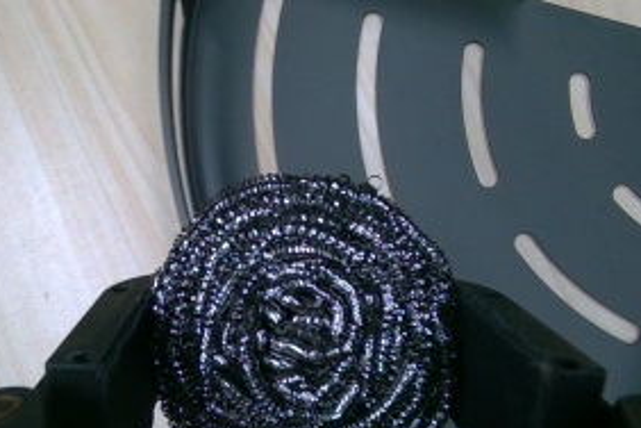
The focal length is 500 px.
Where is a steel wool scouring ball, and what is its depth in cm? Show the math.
Position in the image: (305, 299)
Endpoints: (157, 333), (451, 333)
Apparent span = 451 - 157 = 294 px
Physical span ≈ 4.5 cm
Depth = focal length · physical span / apparent span = 500 · 4.5 / 294 = 7.7 cm
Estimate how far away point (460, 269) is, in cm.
18.7
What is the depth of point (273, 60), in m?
0.20
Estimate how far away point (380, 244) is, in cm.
7.3
